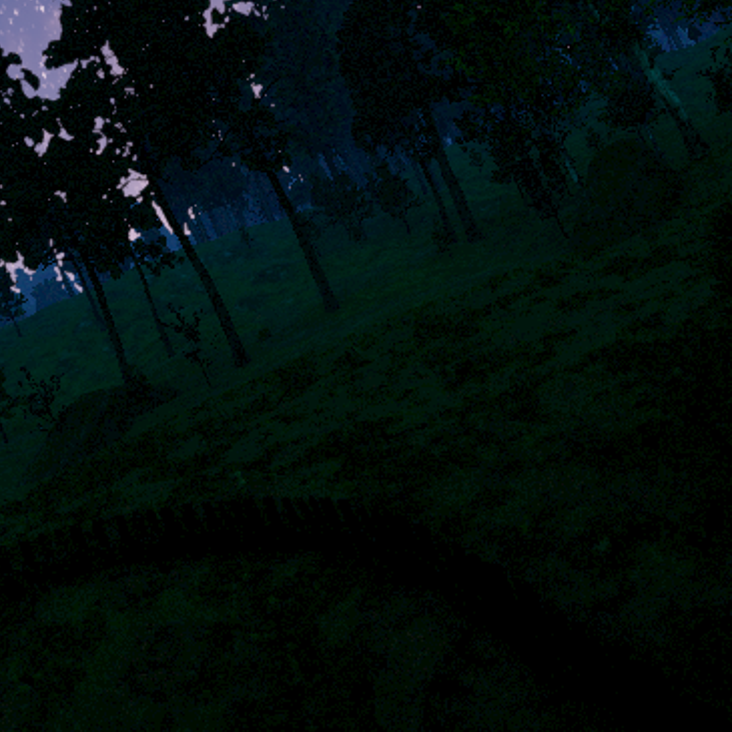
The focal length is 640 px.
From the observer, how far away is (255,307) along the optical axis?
238 ft

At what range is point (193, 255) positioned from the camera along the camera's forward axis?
156 ft

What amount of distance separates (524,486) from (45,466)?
33100 mm

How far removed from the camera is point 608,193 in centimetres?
3649

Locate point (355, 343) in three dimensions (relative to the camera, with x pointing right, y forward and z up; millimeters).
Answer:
(-612, 36946, 1320)

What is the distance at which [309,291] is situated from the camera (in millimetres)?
68042

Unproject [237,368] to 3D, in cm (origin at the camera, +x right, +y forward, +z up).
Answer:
(-987, 4917, -11)

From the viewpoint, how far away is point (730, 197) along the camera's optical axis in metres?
30.9

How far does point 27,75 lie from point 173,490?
43.4 m

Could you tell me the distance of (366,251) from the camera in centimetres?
7246

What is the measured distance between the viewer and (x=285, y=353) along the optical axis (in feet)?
146

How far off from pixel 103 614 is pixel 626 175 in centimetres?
3350

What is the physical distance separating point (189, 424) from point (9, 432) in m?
37.6

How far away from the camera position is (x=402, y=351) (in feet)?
99.5

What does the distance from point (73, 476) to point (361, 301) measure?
27.3m

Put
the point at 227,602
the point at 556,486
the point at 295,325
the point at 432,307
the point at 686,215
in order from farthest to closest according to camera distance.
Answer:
the point at 295,325 > the point at 432,307 > the point at 686,215 > the point at 227,602 > the point at 556,486

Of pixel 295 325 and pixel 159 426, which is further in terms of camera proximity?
pixel 295 325

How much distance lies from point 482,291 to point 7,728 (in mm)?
28888

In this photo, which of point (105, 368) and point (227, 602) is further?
point (105, 368)

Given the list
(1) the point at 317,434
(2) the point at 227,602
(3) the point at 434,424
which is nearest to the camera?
(2) the point at 227,602

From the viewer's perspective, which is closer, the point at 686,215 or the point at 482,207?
the point at 686,215

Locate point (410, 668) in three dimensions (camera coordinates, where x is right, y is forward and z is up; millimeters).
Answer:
(588, 10202, -4287)

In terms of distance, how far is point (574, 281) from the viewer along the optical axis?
99.4ft
